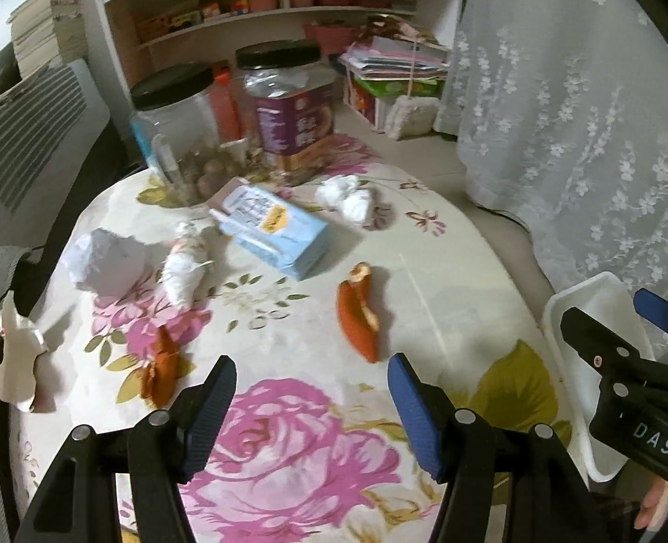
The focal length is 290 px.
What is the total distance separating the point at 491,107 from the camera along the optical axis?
51.7 cm

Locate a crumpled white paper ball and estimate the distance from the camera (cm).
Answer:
(103, 264), 20.6 cm

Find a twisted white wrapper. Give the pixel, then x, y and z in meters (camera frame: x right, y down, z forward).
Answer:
[185,269], at (-0.131, -0.003, 0.232)

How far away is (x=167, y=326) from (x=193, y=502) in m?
0.159

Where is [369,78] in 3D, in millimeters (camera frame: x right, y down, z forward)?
(118, -587, 732)

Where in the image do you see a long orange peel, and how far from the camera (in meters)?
(360, 316), 0.227 meters

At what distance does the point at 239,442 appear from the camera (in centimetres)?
17.9

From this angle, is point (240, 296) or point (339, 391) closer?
point (339, 391)

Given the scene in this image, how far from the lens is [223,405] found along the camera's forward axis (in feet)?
0.306

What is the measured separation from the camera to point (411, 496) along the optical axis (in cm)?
15.7

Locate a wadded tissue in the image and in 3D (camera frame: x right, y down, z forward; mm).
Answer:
[346, 197], at (13, -74, 282)

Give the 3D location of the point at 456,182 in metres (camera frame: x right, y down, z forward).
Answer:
(0.365, -0.264, 0.774)

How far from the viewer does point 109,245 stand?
212 mm

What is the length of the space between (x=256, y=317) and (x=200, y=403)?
16.6cm

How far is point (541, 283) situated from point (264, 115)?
0.671m

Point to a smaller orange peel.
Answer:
(161, 368)

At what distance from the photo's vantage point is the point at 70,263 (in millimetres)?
185

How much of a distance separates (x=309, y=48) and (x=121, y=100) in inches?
37.36

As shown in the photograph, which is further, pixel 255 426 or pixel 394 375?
pixel 255 426

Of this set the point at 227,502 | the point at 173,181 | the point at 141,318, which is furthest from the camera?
the point at 173,181

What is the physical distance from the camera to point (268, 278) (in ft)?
0.867

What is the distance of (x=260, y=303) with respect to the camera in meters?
0.249

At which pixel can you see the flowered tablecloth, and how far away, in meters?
(435, 278), 0.266 meters
